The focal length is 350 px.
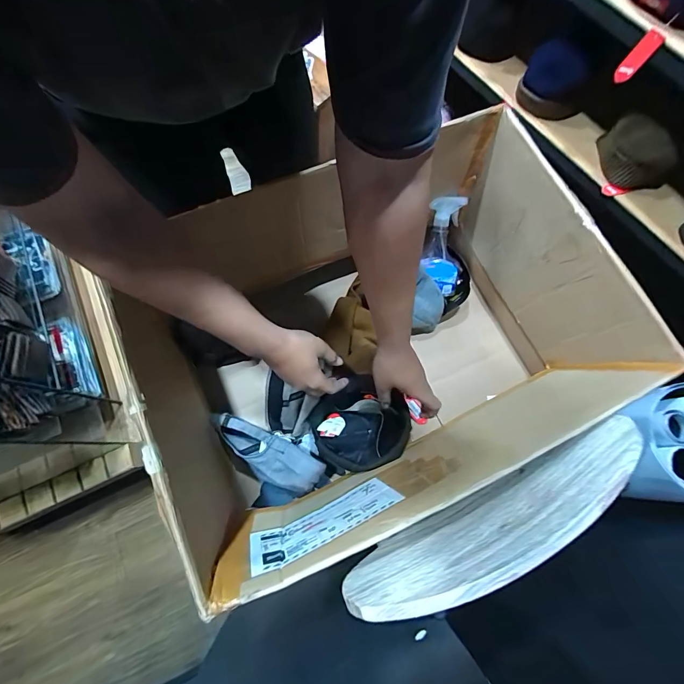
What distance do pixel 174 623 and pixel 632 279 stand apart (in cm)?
138.9

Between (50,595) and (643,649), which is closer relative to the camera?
(643,649)

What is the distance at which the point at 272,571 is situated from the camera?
1.365 ft

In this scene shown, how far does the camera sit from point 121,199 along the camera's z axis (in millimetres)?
344

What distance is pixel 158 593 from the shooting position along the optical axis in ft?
3.49

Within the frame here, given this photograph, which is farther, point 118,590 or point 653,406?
point 118,590

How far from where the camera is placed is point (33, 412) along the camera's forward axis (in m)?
0.77

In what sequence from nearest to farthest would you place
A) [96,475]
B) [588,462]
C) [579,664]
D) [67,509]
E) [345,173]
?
[345,173] < [588,462] < [579,664] < [96,475] < [67,509]

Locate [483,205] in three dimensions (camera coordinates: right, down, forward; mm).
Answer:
(294, -285, 732)

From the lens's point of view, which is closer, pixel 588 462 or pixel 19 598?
pixel 588 462

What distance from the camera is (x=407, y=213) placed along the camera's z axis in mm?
389

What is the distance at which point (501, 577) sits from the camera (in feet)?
1.16

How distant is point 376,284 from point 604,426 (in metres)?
0.35

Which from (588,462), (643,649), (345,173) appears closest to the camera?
(345,173)

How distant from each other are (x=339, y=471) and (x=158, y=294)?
0.52 metres

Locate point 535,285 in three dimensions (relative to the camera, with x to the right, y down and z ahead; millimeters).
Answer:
(369, -110, 680)

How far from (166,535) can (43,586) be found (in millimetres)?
364

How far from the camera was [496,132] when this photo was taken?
644 mm

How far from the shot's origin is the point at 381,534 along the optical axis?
42.5cm

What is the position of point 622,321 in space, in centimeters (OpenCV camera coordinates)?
(43.0, -3.2, 55.0)

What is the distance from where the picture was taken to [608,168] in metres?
0.79

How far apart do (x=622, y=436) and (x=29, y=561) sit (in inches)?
61.61

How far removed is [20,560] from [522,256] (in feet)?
5.36
